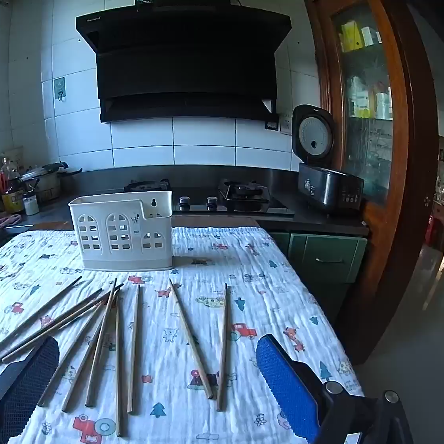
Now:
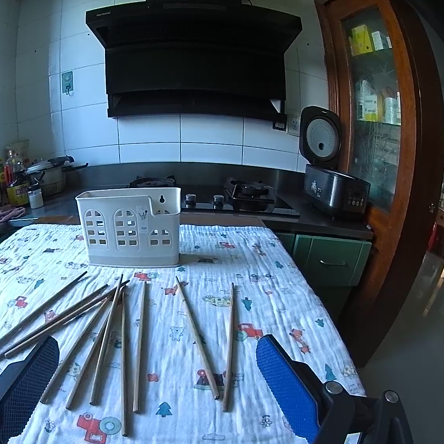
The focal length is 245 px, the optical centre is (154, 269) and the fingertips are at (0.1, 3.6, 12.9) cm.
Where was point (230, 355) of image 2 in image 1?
[223, 355]
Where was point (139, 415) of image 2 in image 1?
[133, 416]
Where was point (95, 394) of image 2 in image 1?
[90, 396]
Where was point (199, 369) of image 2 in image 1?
[192, 370]
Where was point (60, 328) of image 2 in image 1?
[56, 333]
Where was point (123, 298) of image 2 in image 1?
[117, 301]
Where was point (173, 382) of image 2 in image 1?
[166, 383]
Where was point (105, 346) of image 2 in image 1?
[99, 349]
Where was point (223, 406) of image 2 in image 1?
[217, 405]
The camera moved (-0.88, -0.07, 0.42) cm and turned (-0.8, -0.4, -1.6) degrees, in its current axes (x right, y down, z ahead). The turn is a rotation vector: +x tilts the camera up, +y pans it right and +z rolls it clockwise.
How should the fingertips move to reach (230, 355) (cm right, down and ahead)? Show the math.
Same point in image 1: (223, 355)
Lens distortion: too large to triangulate
Estimated depth ≈ 27.5 cm
Right of the camera ≈ 9.2 cm
Down from the camera ≈ 10.5 cm
Offset = (right, down, depth) - fingertips = (9.2, 10.5, 27.5) - (0.1, 3.6, 12.9) = (9.1, 6.9, 14.6) cm
Would the fingertips close on that exact spot? no
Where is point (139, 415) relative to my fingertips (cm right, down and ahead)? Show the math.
Same point in image 1: (133, 416)
Lens distortion: too large to triangulate
Estimated depth ≈ 21.8 cm
Right of the camera ≈ -1.6 cm
Down from the camera ≈ 14.9 cm
Offset = (right, down, depth) - fingertips = (-1.6, 14.9, 21.8) - (0.1, 3.6, 12.9) = (-1.7, 11.3, 8.9) cm
Would the fingertips close on that exact spot? no
